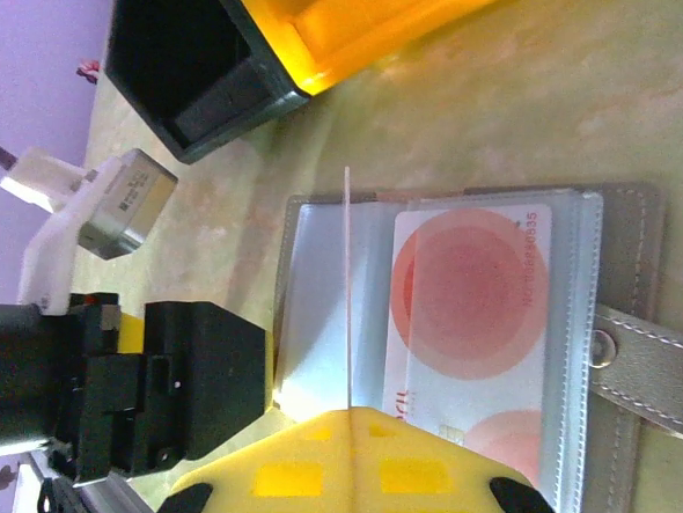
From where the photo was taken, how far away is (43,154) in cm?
21.8

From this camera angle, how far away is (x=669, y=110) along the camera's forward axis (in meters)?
0.119

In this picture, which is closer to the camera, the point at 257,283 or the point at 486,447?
the point at 486,447

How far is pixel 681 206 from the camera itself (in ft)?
0.374

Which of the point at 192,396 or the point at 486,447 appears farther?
the point at 192,396

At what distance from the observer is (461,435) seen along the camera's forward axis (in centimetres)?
13.8

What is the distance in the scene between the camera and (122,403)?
0.513 ft

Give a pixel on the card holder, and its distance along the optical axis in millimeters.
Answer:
[631, 255], 119 millimeters

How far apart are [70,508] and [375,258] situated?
406 millimetres

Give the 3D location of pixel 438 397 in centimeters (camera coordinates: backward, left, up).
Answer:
(-14.6, -3.1, -4.6)

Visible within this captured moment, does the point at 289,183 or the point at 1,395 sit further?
the point at 289,183

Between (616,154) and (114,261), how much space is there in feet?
1.429

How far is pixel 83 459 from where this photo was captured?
14.7 cm

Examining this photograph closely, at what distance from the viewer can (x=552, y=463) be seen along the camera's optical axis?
4.67 inches

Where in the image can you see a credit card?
(347,290)

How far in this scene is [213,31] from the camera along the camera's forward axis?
0.291 meters

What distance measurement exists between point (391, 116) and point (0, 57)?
26.00 inches

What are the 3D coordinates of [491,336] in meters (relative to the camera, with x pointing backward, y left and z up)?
(-0.134, -0.045, -0.024)

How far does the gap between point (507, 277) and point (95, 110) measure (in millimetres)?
611
